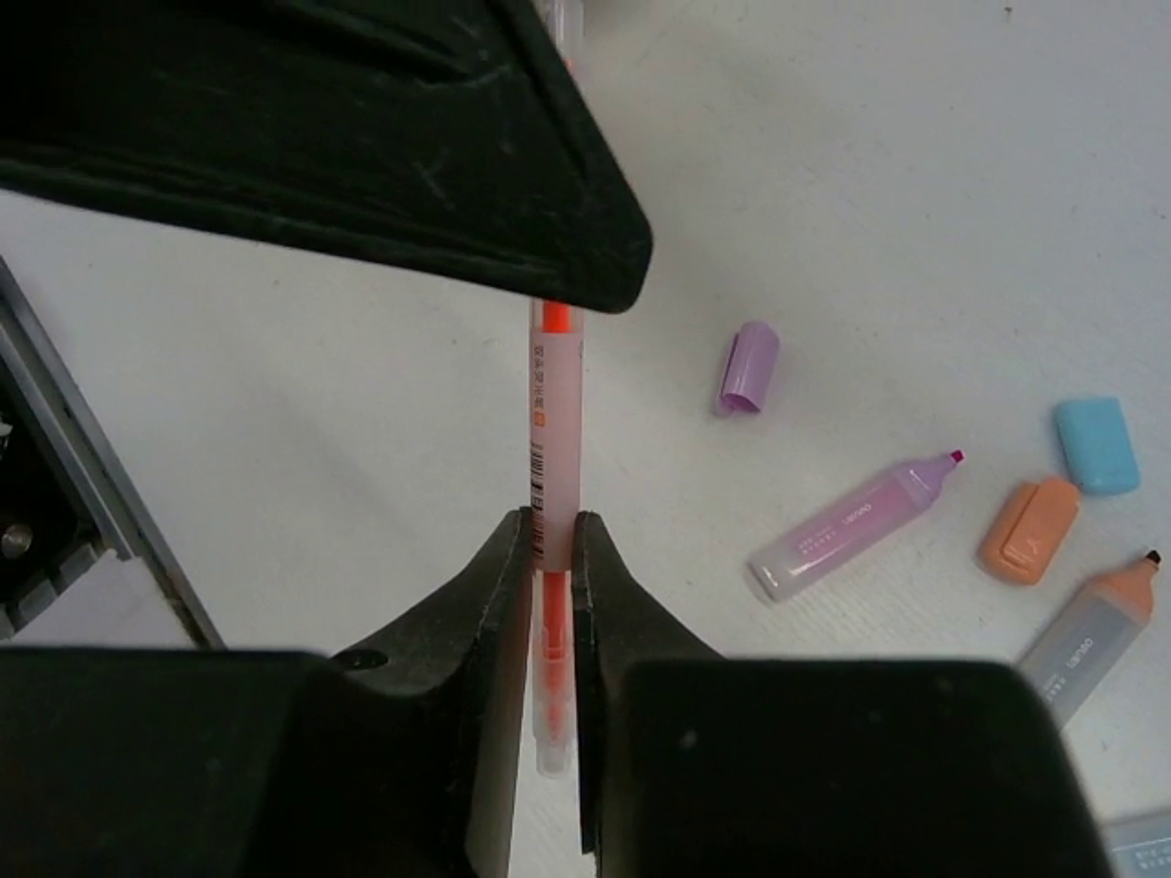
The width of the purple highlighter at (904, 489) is 23 millimetres.
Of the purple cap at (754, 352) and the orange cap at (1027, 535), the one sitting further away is the purple cap.
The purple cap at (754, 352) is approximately 22 millimetres in width.
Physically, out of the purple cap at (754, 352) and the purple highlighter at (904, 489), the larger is the purple highlighter.
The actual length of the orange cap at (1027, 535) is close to 47 millimetres.
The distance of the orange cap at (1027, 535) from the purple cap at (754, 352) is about 136 millimetres.
